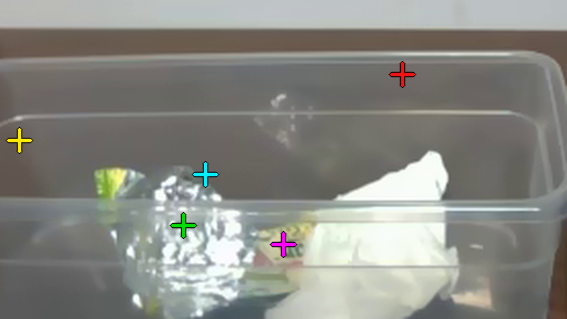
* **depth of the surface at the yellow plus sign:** 418 mm
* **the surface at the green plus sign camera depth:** 266 mm
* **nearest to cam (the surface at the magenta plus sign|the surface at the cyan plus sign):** the surface at the magenta plus sign
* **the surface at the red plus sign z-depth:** 343 mm
